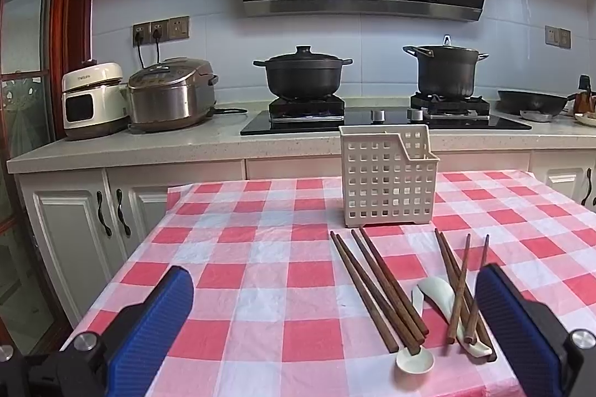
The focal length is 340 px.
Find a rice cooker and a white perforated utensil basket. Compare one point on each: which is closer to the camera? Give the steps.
Rice cooker: at (94, 92), depth ≈ 86.7 cm
White perforated utensil basket: at (390, 167), depth ≈ 50.2 cm
Comparison: 50.2 < 86.7
Closer: white perforated utensil basket
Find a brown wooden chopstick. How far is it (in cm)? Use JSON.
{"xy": [390, 342], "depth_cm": 28.7}
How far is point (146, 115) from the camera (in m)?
0.892
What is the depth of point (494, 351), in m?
0.257
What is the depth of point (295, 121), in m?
0.939
